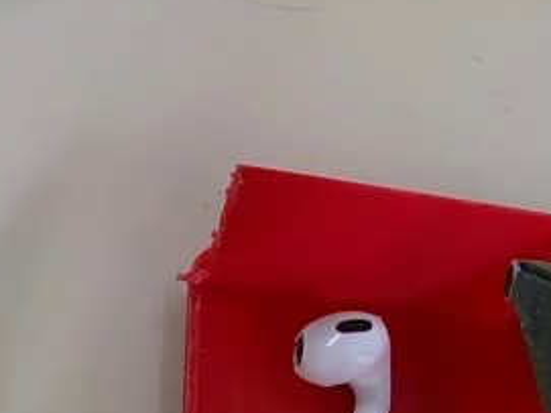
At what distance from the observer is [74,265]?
0.588 feet

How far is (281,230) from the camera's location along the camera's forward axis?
168mm

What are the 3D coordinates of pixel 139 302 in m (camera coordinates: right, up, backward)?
(-0.031, -0.021, -0.176)

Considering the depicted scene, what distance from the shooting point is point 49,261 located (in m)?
0.178

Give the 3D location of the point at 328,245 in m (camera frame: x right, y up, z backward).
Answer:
(0.011, -0.008, -0.172)

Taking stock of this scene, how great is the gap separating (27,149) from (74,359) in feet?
0.213

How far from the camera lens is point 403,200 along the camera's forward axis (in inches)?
6.42

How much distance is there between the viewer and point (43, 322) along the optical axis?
16.6 centimetres

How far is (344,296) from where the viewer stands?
0.182m

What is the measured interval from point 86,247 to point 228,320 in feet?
0.124

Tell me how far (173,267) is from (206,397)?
3.6cm

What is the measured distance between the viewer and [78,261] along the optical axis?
180mm

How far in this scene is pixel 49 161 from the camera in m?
0.201

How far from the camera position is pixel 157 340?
6.68 inches

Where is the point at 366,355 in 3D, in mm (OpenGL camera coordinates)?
(18, -29, -160)
